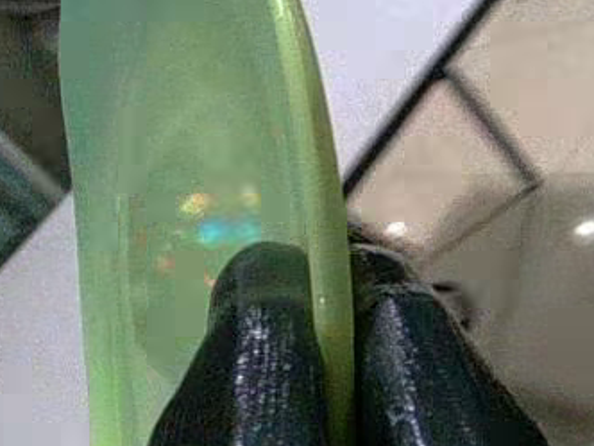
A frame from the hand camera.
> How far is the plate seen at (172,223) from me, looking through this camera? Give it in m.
0.171
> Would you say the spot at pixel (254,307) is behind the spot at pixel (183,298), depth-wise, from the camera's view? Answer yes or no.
no
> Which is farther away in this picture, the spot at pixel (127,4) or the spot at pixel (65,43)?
spot at pixel (65,43)
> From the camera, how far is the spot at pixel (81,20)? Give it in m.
0.174
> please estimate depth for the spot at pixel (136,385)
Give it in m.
0.191
